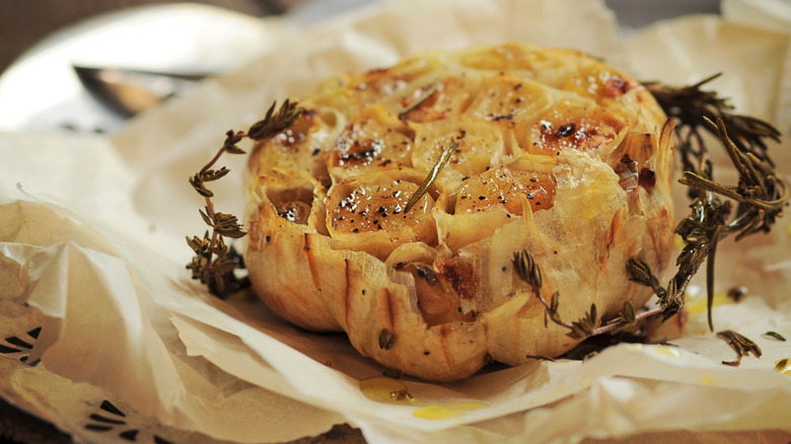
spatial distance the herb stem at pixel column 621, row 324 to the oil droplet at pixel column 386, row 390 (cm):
3
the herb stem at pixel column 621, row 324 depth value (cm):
13
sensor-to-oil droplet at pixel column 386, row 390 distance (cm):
14
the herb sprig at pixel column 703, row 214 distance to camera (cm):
14
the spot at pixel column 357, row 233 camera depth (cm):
14
